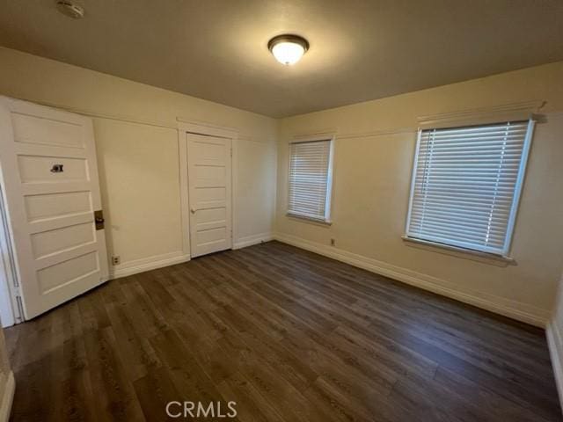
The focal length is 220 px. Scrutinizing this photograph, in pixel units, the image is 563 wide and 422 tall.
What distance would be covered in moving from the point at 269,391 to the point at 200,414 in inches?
17.3

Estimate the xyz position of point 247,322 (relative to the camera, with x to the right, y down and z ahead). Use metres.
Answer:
(-0.33, 1.10, 2.19)

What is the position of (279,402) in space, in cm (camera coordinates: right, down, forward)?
(-1, 123, 143)

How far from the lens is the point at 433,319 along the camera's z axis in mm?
2316

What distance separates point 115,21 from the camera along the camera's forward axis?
1748mm

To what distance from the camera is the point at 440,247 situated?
9.20 ft

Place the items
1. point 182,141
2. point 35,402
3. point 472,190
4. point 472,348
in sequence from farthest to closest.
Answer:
point 182,141
point 472,190
point 472,348
point 35,402

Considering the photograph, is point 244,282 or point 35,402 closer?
point 35,402

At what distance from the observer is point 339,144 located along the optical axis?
146 inches

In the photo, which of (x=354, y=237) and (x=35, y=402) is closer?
(x=35, y=402)

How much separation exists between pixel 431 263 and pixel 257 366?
2497 mm

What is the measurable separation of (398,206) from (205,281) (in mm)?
2857

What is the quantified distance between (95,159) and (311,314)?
3008mm

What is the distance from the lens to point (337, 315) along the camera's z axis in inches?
92.2

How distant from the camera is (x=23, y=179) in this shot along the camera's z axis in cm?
202

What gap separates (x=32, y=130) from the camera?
206cm

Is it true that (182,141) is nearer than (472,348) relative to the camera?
No

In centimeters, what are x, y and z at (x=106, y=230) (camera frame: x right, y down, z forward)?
(-224, 25, 284)

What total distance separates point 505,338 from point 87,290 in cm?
441

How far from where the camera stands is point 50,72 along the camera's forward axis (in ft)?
7.68

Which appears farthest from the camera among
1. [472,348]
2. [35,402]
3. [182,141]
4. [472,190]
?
[182,141]

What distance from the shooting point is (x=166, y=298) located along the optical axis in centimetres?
255

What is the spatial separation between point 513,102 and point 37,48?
4.72 meters
